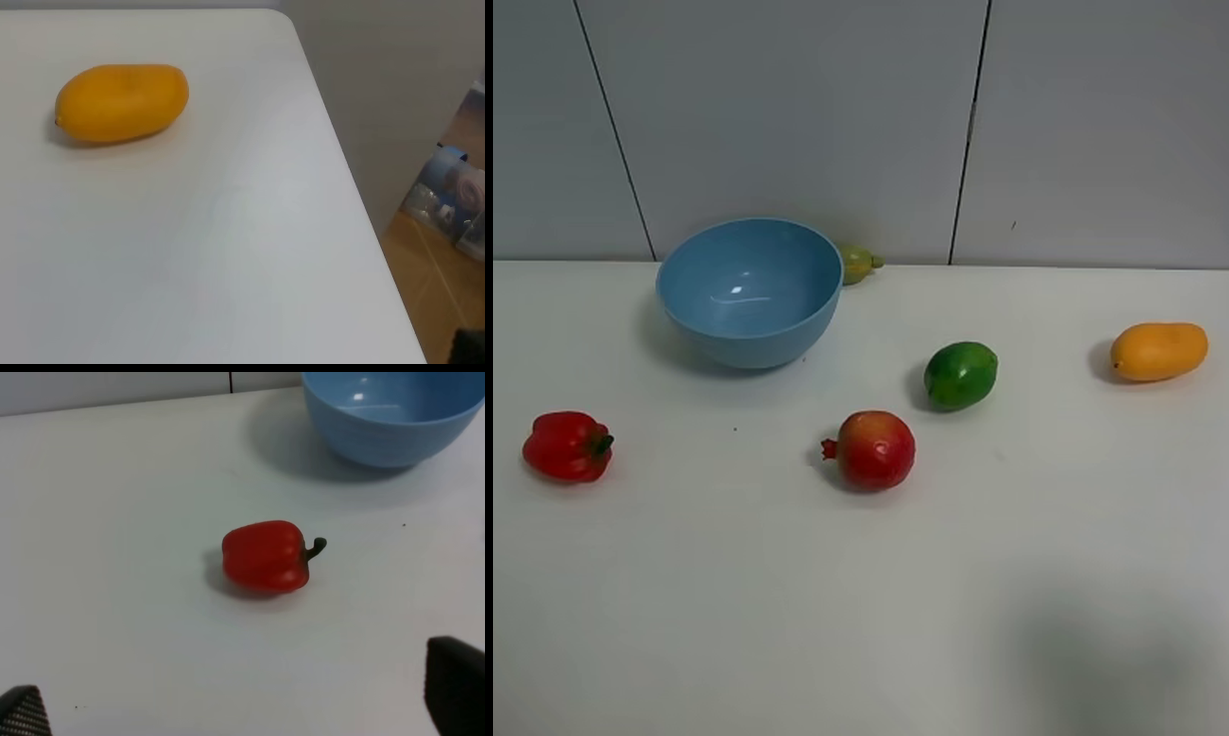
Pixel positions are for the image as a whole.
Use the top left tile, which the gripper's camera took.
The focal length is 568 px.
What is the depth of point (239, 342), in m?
0.379
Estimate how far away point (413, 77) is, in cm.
82.0
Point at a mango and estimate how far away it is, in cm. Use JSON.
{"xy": [121, 103], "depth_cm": 47.0}
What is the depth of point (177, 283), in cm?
40.7
